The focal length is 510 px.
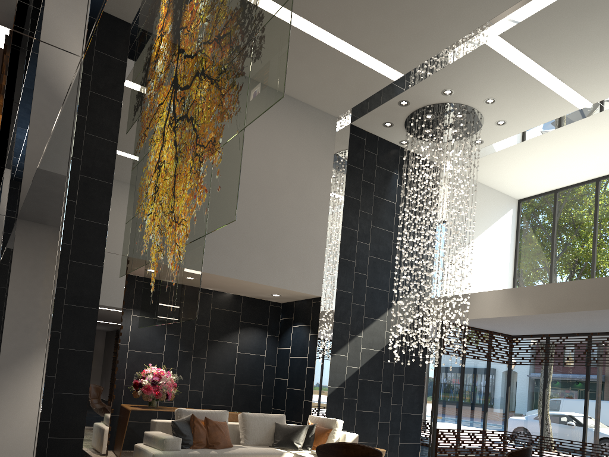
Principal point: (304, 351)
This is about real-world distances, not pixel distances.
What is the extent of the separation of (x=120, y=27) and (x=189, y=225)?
16.2 feet

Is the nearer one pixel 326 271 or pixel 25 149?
pixel 25 149

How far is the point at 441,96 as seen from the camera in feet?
26.1

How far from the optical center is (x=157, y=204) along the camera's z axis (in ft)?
14.5

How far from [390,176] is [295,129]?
2.14 metres

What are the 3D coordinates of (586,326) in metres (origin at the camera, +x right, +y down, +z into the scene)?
(5.11, -0.46, 9.30)

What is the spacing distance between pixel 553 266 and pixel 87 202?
9135 millimetres

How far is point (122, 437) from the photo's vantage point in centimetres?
735

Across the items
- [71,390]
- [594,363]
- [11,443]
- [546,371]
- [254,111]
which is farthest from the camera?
[546,371]

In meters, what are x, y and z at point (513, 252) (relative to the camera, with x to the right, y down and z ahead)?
(4.74, -2.25, 11.64)

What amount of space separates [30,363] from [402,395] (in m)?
7.97

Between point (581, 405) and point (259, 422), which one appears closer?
point (259, 422)

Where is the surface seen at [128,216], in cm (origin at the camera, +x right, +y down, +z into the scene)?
(-180, -138, 524)

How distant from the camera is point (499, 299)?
30.1 ft

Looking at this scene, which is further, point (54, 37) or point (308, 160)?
point (308, 160)

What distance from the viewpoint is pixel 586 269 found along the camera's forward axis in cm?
1028

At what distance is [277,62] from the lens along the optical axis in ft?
9.20

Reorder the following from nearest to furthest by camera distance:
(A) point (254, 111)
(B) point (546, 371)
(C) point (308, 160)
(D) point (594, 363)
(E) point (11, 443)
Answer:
(E) point (11, 443), (A) point (254, 111), (C) point (308, 160), (D) point (594, 363), (B) point (546, 371)

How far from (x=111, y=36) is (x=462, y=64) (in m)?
4.78

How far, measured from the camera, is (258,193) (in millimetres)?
7996

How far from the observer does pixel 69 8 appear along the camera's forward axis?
2.19 m

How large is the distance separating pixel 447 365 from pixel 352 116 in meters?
5.03

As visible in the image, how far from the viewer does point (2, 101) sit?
2340 mm
